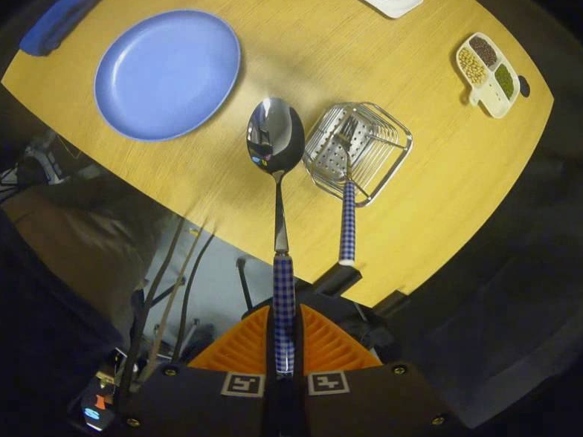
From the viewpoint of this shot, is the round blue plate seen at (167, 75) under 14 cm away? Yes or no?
No
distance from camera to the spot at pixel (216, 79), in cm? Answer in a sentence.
It's about 24.1 cm away.
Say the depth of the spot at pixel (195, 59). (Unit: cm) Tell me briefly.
Somewhere near 22.4 cm.
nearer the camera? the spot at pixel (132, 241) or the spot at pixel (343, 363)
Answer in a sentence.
It looks like the spot at pixel (343, 363) is nearer.
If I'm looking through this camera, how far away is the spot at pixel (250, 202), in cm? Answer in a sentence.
The depth is 33.9 cm.
